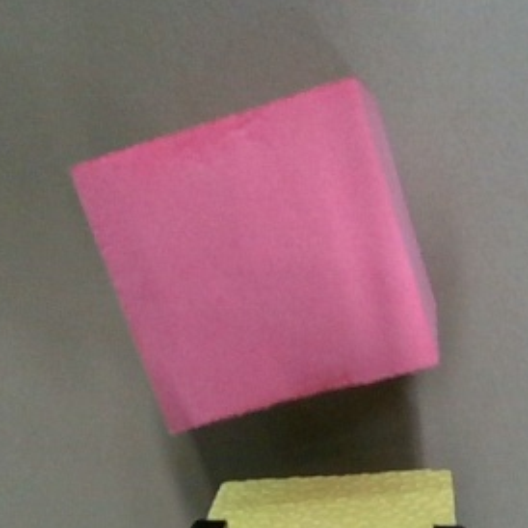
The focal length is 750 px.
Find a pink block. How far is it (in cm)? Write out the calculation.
Location: (257, 239)
Edges: (217, 119), (305, 395)
Apparent span = sqrt((305 - 217)**2 + (395 - 119)**2) = 290 px
Actual span ~ 5.8 cm
Depth = focal length * actual span / apparent span = 750 * 5.8 / 290 = 15.0 cm
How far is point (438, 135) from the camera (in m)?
0.200
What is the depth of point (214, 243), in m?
0.150
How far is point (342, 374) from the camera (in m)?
0.153
